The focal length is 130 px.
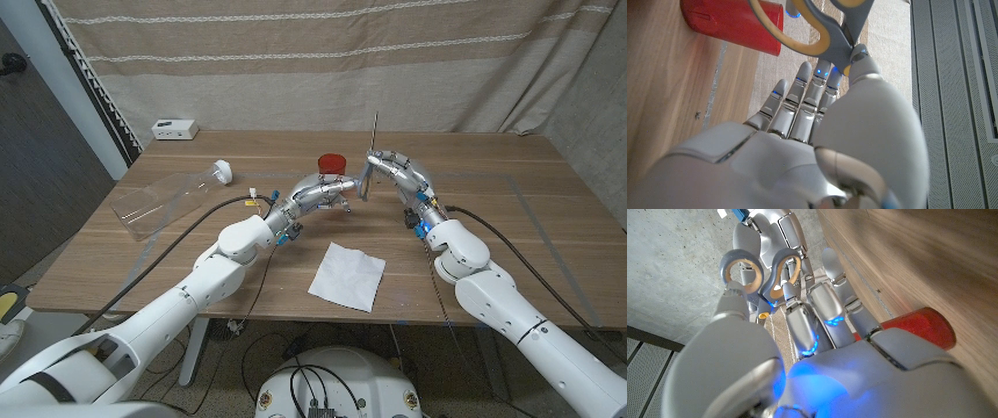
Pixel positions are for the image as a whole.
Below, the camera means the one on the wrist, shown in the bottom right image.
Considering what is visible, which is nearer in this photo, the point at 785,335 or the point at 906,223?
the point at 906,223

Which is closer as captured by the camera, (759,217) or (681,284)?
(759,217)

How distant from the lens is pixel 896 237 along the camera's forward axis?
0.182 metres

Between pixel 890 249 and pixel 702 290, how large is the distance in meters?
1.119

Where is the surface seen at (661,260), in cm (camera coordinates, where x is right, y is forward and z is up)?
(-83.8, 73.1, 28.8)

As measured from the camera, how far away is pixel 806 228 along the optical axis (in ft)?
2.506

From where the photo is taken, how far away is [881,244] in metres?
0.229

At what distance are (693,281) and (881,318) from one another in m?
1.101

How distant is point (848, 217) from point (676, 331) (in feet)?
4.961

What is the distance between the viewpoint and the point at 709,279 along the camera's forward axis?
0.858 metres

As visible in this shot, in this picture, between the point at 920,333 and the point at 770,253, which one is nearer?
the point at 920,333

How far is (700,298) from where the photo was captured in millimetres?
942

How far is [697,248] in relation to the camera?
2.367ft

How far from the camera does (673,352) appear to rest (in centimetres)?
115.0

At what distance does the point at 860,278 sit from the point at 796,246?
285mm

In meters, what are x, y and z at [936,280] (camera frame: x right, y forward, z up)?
(0.147, 0.149, 0.038)

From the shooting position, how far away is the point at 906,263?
0.185 m

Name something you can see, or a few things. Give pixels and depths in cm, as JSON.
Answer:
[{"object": "red cup", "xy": [916, 325], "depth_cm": 17.1}]
